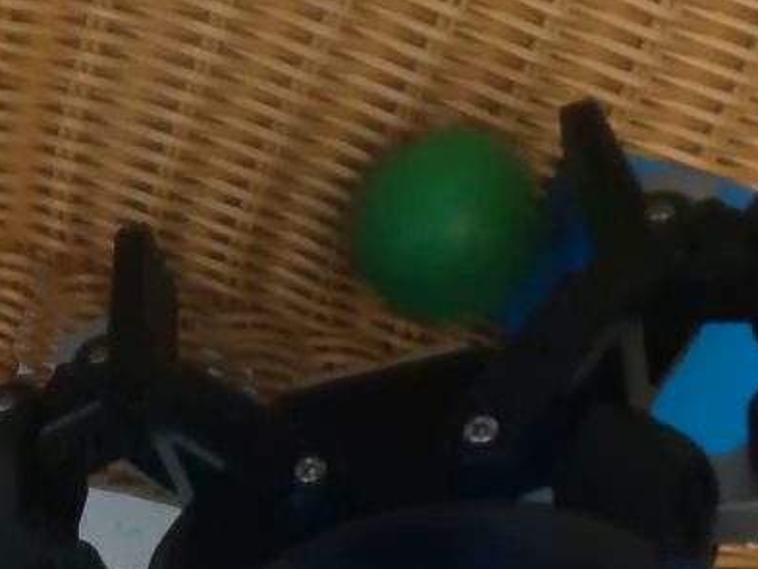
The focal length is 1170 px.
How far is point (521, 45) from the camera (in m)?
0.274
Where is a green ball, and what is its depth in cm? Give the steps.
Position in the image: (446, 230)
Endpoints: (445, 130), (445, 321)
Size in the image = 321 − 130 = 191 px
Real size ≈ 4.5 cm
Distance from the camera = focal length × real size / size in the image = 1170 × 4.5 / 191 = 27.6 cm
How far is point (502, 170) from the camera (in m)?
0.261
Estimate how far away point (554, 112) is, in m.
0.281
